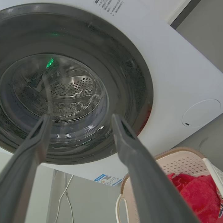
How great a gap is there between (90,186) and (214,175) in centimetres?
77.7

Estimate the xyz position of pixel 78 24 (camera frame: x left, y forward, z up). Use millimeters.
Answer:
(60, 272, 161)

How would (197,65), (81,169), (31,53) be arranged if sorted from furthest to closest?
(81,169) > (197,65) > (31,53)

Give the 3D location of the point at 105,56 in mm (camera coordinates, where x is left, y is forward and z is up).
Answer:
(13, 321, 116)

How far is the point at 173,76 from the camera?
16.55 inches

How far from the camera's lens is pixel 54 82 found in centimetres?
41.0

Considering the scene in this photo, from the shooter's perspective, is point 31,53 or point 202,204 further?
point 202,204

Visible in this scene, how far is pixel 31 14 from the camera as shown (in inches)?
9.88

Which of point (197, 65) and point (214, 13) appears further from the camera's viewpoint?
point (214, 13)

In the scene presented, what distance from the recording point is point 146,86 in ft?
1.259

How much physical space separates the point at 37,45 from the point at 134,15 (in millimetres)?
204

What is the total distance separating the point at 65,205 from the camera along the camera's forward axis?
113.7cm

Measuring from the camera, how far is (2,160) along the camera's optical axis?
116.0 centimetres

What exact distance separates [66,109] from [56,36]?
0.244m

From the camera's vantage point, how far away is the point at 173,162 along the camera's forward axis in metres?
0.500

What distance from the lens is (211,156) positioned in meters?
0.540

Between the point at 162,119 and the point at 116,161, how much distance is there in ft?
0.781

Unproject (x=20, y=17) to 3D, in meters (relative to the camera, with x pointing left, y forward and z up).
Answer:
(0.165, 0.250, 0.175)

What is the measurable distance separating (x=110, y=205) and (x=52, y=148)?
49.1cm

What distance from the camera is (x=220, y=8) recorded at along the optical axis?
738 millimetres

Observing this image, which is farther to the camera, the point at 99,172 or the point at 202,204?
the point at 99,172

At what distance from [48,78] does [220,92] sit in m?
0.484

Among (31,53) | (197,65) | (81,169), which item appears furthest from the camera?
(81,169)
